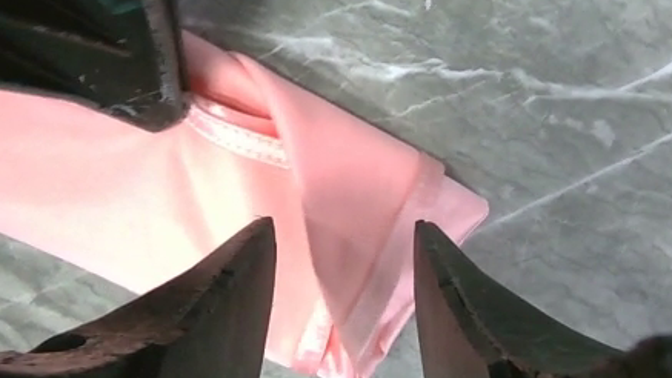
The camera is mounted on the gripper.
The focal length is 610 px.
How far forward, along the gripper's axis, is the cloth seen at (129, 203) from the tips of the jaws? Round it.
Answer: Close to 1 inch.
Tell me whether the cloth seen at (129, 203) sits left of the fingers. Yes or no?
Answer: yes
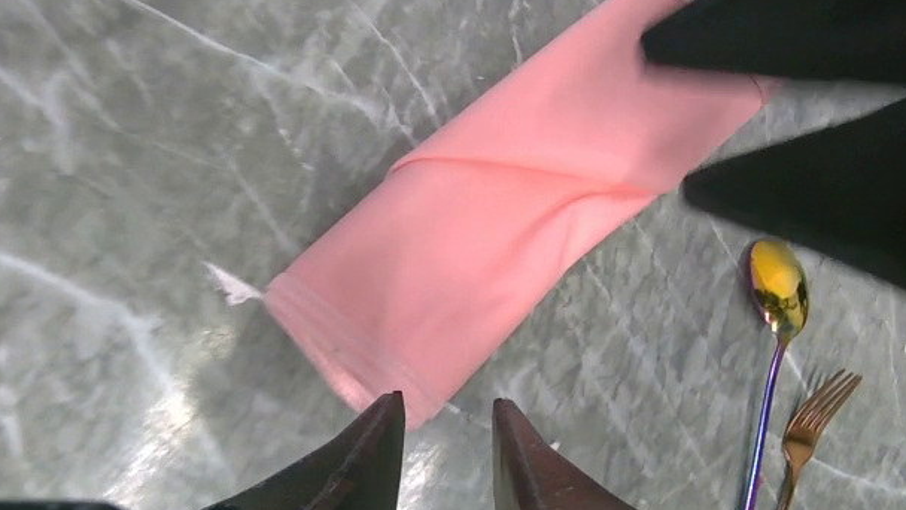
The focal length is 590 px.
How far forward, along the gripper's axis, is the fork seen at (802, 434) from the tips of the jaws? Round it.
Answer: Close to 4 inches.
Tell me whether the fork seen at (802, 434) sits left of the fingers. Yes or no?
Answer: no
